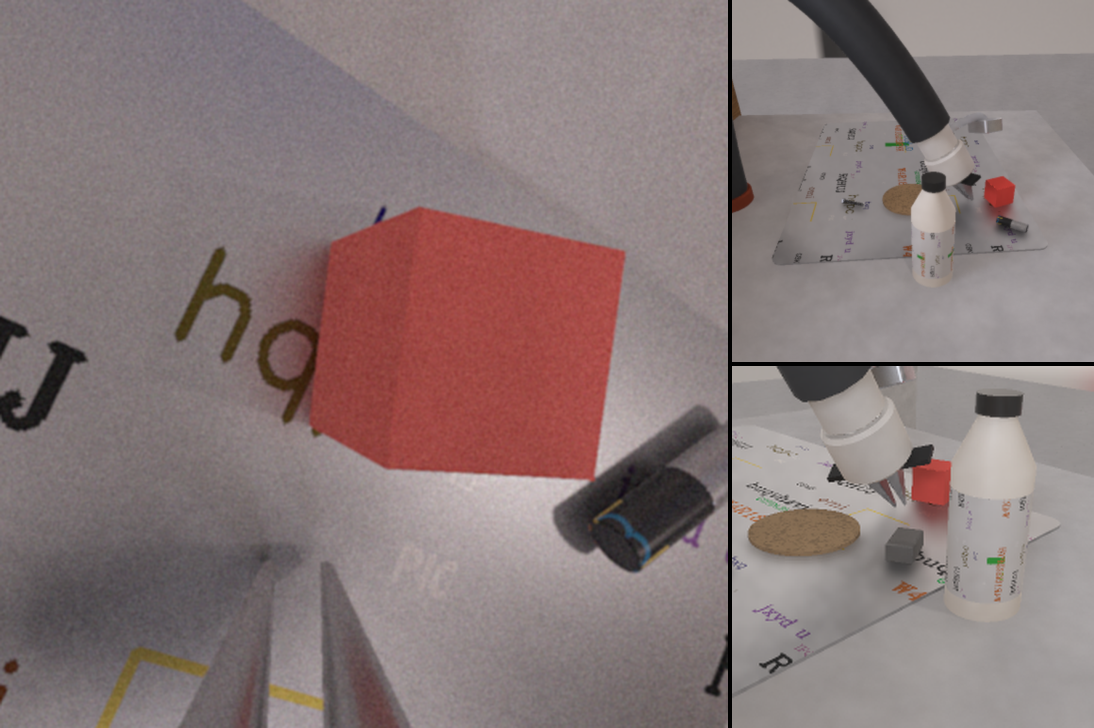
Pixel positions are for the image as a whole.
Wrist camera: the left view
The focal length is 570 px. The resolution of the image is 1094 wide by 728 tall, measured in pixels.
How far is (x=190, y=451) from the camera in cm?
10.8

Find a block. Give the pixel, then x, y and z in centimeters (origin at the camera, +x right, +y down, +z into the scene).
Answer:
(467, 347), at (1.5, -0.3, 8.6)

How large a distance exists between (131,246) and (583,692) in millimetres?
151

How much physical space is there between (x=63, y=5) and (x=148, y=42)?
1.5 cm

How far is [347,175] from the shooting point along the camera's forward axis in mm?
117

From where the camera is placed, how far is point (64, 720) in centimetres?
10.2

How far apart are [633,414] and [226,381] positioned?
10.2 cm

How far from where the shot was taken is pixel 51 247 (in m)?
0.096

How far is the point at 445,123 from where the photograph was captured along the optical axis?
0.419ft

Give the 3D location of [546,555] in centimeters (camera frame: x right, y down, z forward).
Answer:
(4.3, 4.6, 14.3)

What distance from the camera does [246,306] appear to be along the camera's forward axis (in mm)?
110

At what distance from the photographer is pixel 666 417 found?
0.155 m

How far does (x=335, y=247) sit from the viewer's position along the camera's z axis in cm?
11.3

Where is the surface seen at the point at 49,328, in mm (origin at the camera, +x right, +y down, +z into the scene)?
(-56, -6, 97)

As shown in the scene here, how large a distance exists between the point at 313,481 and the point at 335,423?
2.1cm

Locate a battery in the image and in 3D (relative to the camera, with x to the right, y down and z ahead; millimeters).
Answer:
(685, 492), at (74, 30, 141)
